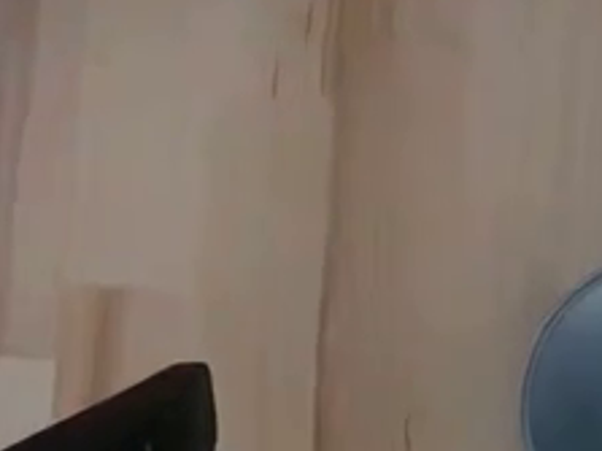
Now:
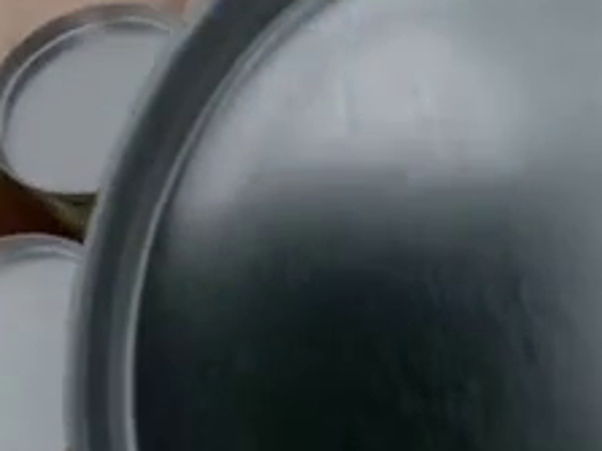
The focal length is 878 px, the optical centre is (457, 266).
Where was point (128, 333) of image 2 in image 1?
moved
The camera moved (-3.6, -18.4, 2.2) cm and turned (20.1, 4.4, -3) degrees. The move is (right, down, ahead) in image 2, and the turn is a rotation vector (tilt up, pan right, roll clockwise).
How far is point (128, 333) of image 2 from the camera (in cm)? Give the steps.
Match in image 1: it moved, so can't triangulate
Estimated depth ≈ 7.2 cm
